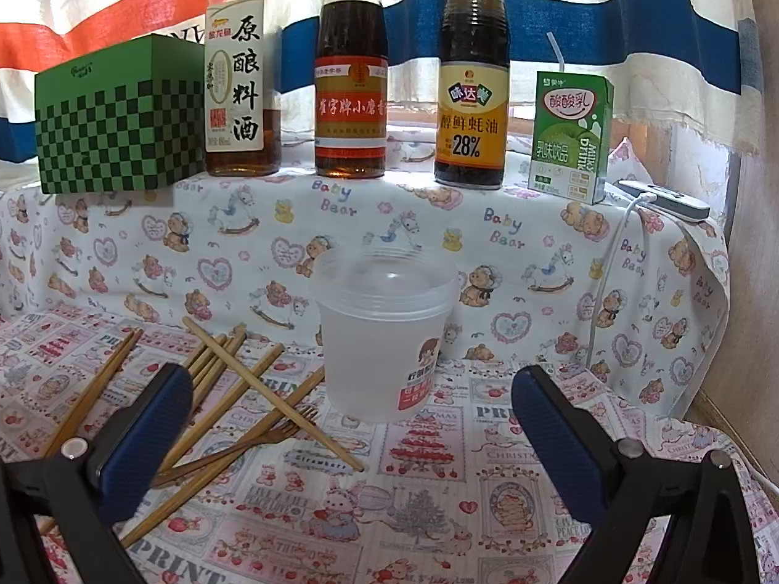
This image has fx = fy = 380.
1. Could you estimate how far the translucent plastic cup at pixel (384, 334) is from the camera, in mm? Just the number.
208
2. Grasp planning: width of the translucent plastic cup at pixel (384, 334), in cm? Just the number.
7.6
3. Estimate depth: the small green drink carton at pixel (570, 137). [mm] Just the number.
262
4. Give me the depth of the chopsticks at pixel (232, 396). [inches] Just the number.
9.9
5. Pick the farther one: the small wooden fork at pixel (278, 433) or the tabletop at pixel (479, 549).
small wooden fork
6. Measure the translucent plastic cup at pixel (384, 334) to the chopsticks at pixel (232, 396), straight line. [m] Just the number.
0.129
